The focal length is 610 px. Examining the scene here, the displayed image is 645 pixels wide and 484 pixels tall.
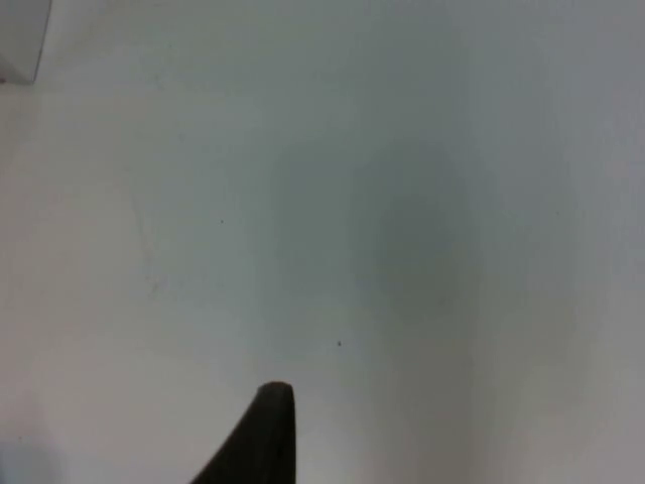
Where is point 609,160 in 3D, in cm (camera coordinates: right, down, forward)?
(17.3, -5.9, 37.3)

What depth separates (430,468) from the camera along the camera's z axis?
33.4cm

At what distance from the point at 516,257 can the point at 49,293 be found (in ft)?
0.905

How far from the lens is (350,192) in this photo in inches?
14.78

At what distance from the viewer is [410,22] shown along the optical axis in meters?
0.403

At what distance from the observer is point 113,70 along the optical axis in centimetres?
40.3

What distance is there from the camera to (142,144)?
15.32 inches

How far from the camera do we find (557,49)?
39.3 cm

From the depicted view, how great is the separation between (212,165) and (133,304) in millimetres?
97

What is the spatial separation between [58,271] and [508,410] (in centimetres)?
27.2

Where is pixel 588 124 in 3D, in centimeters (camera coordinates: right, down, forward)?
(16.3, -8.3, 37.9)

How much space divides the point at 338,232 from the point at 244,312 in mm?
73

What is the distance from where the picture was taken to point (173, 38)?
16.03 inches

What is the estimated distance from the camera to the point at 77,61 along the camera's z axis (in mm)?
406

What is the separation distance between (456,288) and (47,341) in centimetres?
23.9

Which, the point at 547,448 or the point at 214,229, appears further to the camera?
the point at 214,229

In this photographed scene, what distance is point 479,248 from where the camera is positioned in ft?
1.191

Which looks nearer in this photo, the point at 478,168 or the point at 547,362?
the point at 547,362

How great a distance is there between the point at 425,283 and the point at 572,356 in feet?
0.294

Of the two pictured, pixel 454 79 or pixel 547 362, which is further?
pixel 454 79

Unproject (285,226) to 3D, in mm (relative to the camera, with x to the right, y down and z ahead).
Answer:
(-22, -20, 372)
